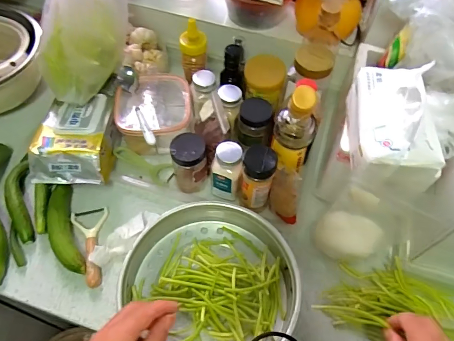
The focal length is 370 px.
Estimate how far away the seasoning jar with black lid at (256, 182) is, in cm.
61.1
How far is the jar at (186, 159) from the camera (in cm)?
64.3
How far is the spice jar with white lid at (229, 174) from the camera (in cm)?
63.1
